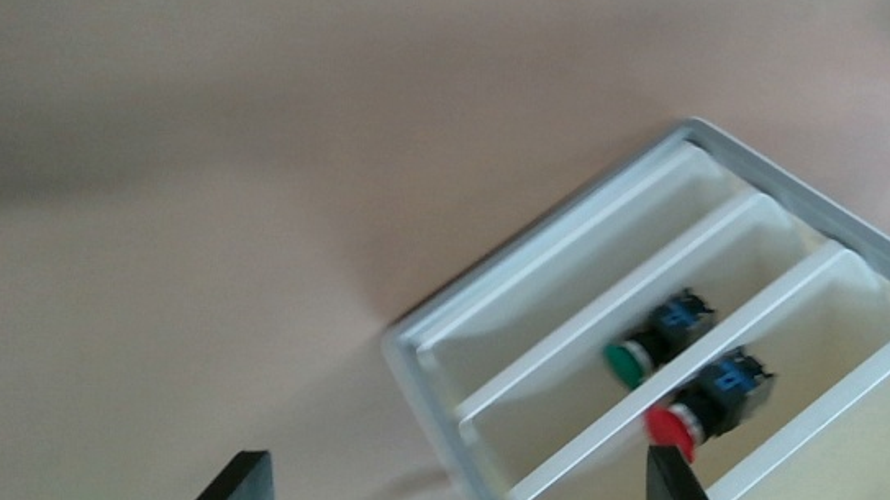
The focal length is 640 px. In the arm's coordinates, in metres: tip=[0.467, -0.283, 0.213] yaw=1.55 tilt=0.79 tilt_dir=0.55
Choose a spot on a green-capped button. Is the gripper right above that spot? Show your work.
Green-capped button: at (630, 358)
Where the gripper would land: (259, 81)
Offset right in the picture ≈ 0.167 m
Offset up in the picture ≈ -0.200 m
Picture right, in the arm's axes = (cos(yaw), sin(yaw)) = (cos(1.55), sin(1.55)) = (0.021, 1.000)
Picture up, in the arm's axes = (-sin(yaw), cos(yaw)) = (-1.000, 0.021)
Move = offset right · picture right + offset up · picture up = 0.167 · (0.021, 1.000) + (-0.200) · (-1.000, 0.021) = (0.204, 0.163) m
New position = tip + move = (0.467, -0.283) + (0.204, 0.163) = (0.671, -0.120) m
Distance to move = √(0.204² + 0.163²) = 0.261 m
Lined up (within 0.02 m)? 0.261 ≥ 0.02, so no
